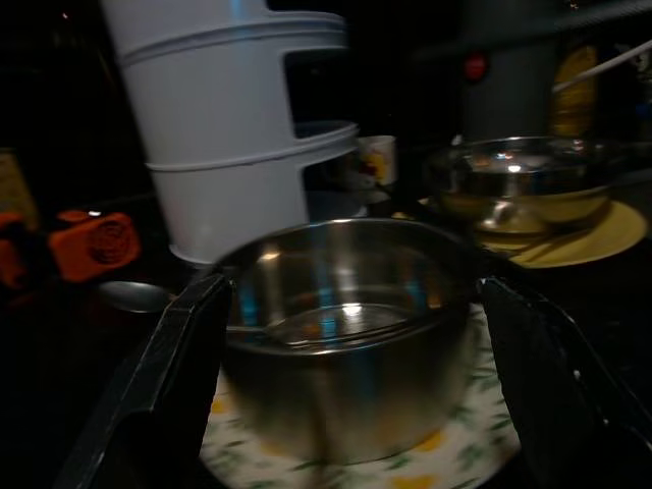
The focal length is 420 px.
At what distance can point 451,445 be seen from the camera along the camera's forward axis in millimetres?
177

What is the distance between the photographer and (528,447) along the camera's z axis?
0.08 metres

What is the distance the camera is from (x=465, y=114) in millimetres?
568

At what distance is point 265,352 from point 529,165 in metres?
0.37

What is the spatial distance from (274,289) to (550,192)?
234 millimetres

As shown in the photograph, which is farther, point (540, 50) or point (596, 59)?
point (596, 59)

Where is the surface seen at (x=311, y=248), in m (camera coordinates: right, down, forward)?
(-0.012, 0.005, 0.281)

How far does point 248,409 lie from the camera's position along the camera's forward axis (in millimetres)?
186

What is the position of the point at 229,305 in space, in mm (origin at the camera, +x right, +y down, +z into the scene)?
(-25, 17, 106)

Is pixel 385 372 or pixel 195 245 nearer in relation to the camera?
pixel 385 372

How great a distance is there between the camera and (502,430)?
17.8cm

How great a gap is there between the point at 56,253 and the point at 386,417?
0.38 m

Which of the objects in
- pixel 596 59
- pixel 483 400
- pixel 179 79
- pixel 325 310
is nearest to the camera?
pixel 483 400

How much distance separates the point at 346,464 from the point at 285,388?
0.05 meters

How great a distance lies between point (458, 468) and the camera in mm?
166

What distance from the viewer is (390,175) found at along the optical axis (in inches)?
21.94

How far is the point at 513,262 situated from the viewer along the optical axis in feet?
1.03

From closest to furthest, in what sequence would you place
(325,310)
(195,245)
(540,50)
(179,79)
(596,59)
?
(325,310)
(179,79)
(195,245)
(540,50)
(596,59)

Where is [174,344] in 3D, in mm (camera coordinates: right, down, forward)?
(-27, 19, 74)

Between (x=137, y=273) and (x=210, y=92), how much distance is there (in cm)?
21.8

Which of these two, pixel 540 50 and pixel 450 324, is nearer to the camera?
pixel 450 324

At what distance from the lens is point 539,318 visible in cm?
7.9

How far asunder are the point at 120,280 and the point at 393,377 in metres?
0.37
